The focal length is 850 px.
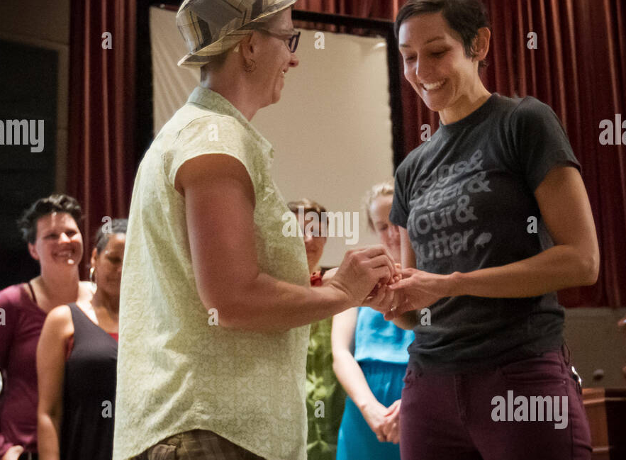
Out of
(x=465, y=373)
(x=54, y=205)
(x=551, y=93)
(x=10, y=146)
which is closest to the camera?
(x=465, y=373)

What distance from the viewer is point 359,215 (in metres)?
3.74

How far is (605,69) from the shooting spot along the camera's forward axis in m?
4.09

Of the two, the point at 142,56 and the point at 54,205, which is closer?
the point at 54,205

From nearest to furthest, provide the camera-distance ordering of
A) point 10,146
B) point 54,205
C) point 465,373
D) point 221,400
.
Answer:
point 221,400 → point 465,373 → point 54,205 → point 10,146

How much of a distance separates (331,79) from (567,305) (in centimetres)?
150

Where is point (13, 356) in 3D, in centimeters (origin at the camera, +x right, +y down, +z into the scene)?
(-83, 35, 234)

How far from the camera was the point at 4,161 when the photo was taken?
10.9 feet

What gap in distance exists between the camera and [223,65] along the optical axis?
1220mm

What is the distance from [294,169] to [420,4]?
227 centimetres

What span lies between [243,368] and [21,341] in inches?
58.8

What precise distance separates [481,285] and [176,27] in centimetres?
279

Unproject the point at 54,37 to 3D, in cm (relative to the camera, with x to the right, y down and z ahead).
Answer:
(-109, -81, 362)

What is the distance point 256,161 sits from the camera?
1.13 metres

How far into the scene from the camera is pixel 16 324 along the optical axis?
2.41 metres

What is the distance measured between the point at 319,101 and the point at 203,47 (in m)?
2.67

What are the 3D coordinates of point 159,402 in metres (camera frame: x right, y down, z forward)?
(-0.19, 0.22, 1.06)

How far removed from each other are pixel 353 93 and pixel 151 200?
284cm

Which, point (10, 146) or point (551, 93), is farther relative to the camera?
point (551, 93)

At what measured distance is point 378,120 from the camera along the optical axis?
3908 mm

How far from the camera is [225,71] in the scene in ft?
3.99

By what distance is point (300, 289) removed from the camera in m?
1.11

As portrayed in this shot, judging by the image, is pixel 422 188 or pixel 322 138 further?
pixel 322 138
